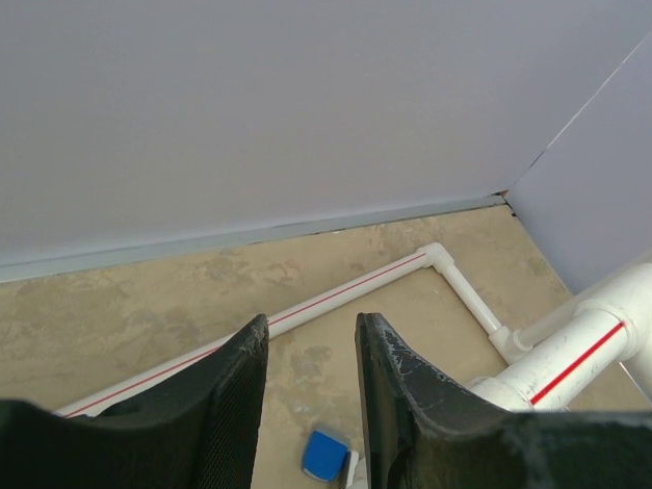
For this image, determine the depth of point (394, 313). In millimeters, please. 656 millimetres.
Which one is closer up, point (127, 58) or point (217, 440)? Point (217, 440).
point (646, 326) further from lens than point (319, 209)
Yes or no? No.
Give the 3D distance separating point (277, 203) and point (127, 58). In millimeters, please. 297 millimetres.
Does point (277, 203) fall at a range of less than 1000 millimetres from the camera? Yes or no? Yes.
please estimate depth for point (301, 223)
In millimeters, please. 710 millimetres.
